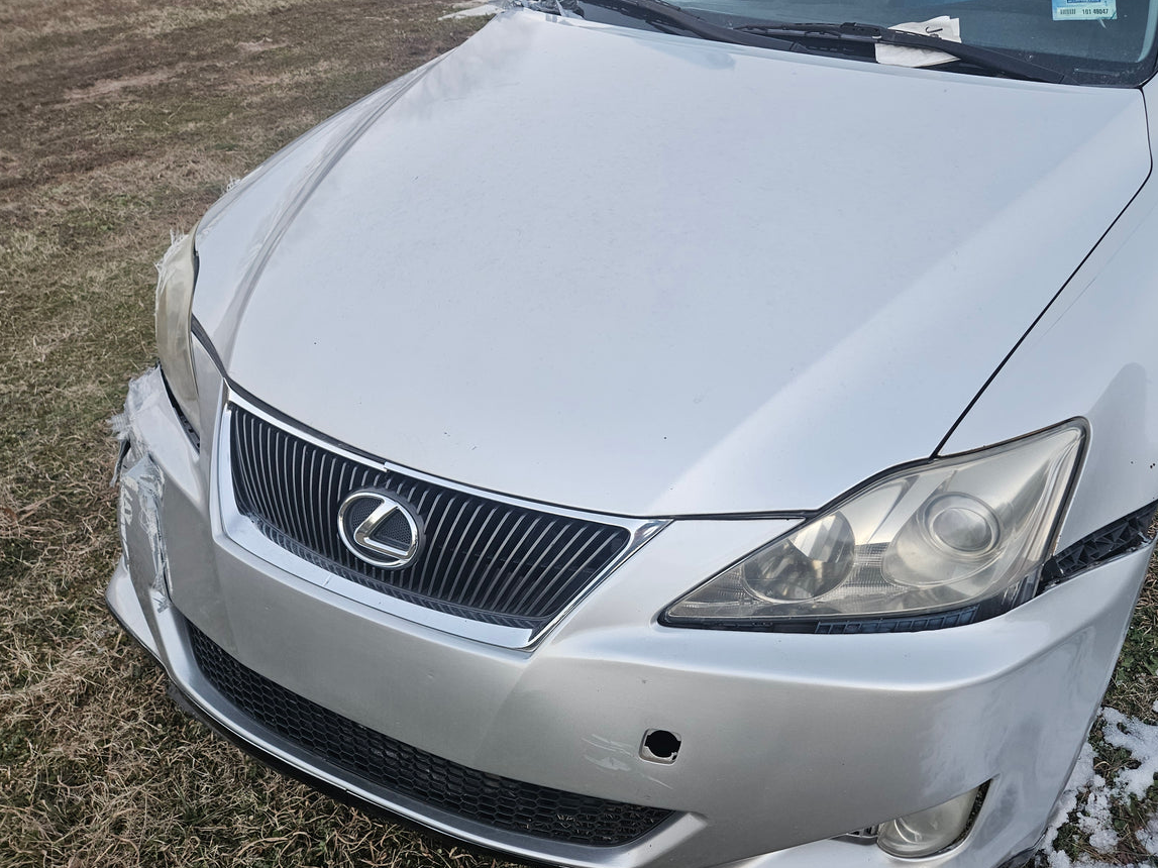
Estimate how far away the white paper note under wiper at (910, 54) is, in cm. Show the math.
Endpoints: (874, 51), (960, 37)
True size: about 17.5 cm
Apparent size = sqrt((960 - 874)^2 + (51 - 37)^2) = 87 px
Focal length: about 950 px
Depth = focal length * true size / apparent size = 950 * 17.5 / 87 = 191.1 cm
